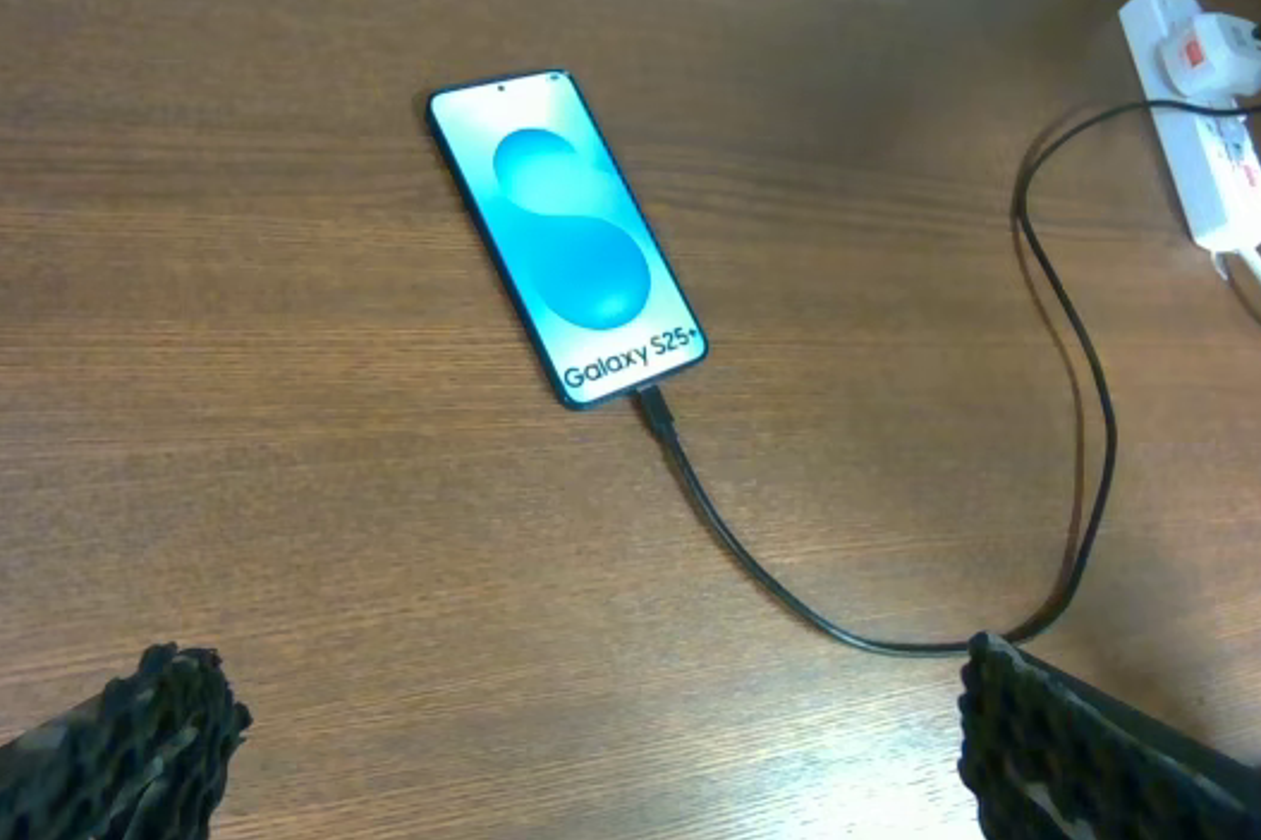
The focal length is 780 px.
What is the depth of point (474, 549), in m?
0.296
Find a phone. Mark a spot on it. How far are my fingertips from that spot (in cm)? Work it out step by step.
Where the fingertips would meet: pixel (596, 690), depth ≈ 9.5 cm
Phone: pixel (616, 333), depth ≈ 33.4 cm
Ahead = object depth − fingertip depth = 33.4 − 9.5 = 23.9 cm
Right of the fingertips ≈ 0.6 cm
Down from the fingertips ≈ -6.9 cm
Distance = √(ahead² + right² + down²) = √(23.9² + 0.6² + (-6.9)²) = 24.9 cm
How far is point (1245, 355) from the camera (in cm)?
50.2
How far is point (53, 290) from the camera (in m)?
0.273
